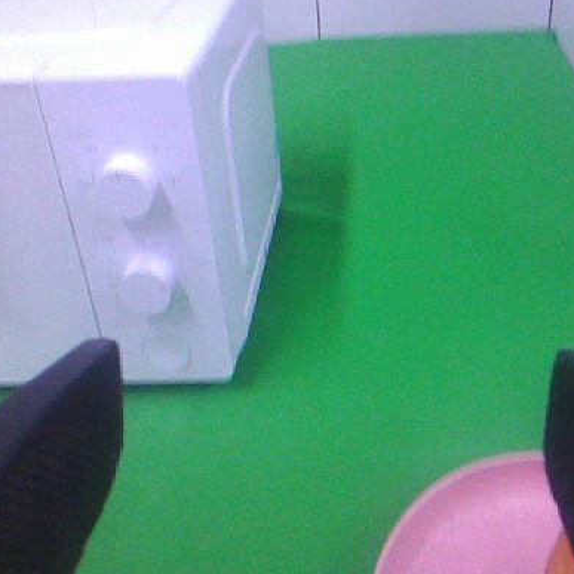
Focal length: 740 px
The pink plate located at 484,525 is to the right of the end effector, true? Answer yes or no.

yes

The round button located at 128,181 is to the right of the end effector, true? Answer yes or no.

no

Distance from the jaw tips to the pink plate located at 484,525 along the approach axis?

The pink plate located at 484,525: 9.8 inches.

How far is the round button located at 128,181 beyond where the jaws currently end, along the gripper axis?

About 13.2 inches.

